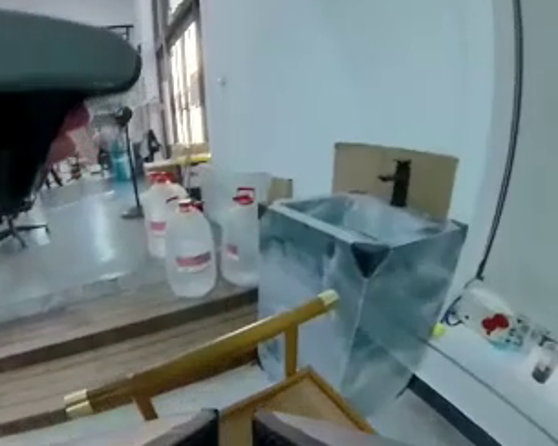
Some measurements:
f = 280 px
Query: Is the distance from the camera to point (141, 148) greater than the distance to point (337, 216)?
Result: yes
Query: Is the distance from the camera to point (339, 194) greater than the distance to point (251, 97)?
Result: no
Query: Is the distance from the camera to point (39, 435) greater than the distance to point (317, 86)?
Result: no
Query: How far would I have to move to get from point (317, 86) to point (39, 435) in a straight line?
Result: roughly 2.127 meters
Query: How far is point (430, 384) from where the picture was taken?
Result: roughly 1.041 meters
